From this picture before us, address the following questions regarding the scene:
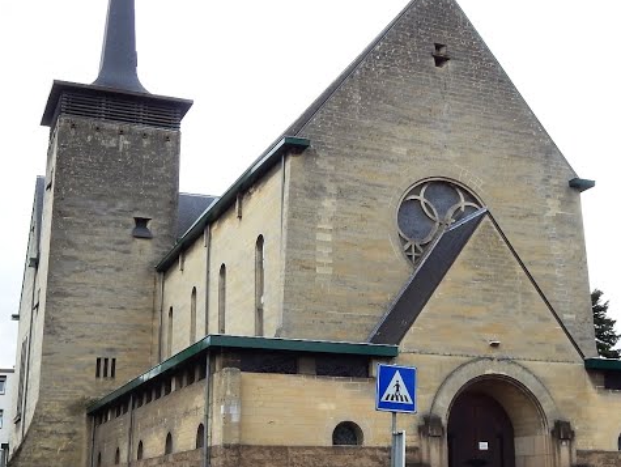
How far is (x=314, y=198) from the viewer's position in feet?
91.6

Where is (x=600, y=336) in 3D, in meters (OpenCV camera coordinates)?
(17.86, 6.36, 58.55)

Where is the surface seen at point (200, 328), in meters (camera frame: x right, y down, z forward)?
(-4.02, 3.51, 35.50)

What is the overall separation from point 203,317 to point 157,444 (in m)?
8.53

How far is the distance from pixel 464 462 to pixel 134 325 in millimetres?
20380

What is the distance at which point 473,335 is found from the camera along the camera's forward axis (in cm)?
2469

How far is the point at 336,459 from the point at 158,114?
26084 mm

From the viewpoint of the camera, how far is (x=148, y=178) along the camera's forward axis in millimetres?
43948

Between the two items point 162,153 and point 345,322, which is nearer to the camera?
point 345,322

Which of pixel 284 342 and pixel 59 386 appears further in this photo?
pixel 59 386

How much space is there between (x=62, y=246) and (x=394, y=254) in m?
18.5

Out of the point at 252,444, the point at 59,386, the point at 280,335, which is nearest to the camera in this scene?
the point at 252,444

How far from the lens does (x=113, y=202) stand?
43.1m

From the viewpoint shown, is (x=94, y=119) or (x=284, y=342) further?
(x=94, y=119)

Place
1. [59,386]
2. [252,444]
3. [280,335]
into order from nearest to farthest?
[252,444] → [280,335] → [59,386]

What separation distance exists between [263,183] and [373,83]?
463cm

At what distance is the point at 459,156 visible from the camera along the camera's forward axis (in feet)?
100

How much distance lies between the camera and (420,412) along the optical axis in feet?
77.1

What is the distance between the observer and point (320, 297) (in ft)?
89.2

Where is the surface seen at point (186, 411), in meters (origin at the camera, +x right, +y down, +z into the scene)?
(-3.15, 4.52, 24.56)

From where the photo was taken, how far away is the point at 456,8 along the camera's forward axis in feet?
106

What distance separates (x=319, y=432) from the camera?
74.1 ft

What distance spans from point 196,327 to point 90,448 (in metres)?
7.80
